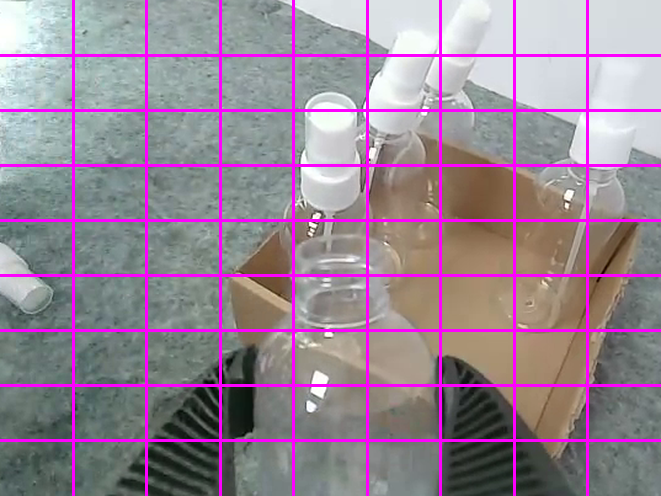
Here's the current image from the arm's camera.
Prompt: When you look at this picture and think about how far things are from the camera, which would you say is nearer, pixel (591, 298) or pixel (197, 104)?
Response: pixel (591, 298)

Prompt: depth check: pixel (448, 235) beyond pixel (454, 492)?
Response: yes

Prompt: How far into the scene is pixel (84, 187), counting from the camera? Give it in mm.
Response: 422

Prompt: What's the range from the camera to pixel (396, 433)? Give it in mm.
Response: 126

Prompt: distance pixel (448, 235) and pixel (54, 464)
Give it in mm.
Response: 290

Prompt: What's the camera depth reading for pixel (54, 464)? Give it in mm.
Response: 300

